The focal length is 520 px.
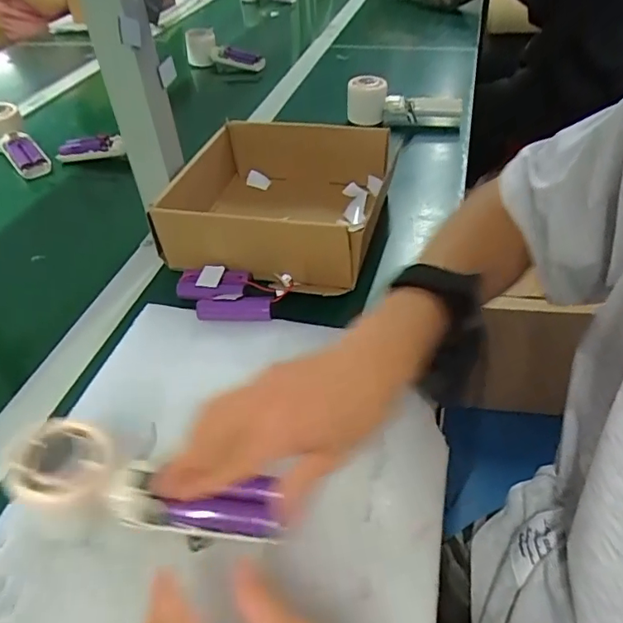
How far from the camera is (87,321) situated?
487 mm

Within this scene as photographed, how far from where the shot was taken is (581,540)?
1.006 feet

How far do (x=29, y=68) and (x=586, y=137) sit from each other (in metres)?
1.556

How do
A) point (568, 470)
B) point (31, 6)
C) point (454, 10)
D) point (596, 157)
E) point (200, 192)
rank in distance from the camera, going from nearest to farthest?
1. point (596, 157)
2. point (568, 470)
3. point (200, 192)
4. point (454, 10)
5. point (31, 6)

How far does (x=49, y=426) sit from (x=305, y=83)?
82.0cm

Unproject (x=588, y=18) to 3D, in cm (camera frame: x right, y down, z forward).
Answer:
(59.9, -63.3, 113.2)

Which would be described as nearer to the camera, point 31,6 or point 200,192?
point 200,192

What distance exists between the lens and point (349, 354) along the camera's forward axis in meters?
0.318

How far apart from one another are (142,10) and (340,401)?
36.8cm

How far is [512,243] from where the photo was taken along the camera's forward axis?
394 millimetres

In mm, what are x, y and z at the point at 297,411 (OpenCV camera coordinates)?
(-9, 59, 310)

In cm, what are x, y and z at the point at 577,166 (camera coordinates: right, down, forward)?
(16.6, -9.1, 32.7)

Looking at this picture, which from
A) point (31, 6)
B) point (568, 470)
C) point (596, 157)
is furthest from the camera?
point (31, 6)

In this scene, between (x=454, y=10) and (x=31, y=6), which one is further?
(x=31, y=6)

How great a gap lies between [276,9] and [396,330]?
1.605 metres

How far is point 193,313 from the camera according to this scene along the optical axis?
18.53 inches

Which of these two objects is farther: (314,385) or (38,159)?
(38,159)

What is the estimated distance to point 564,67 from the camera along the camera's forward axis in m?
1.214

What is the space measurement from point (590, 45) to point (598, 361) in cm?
113.6

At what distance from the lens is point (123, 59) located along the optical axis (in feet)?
1.534

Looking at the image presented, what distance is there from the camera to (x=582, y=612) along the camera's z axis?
30.5 centimetres

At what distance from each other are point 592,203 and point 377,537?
244 millimetres

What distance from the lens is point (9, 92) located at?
4.453 ft
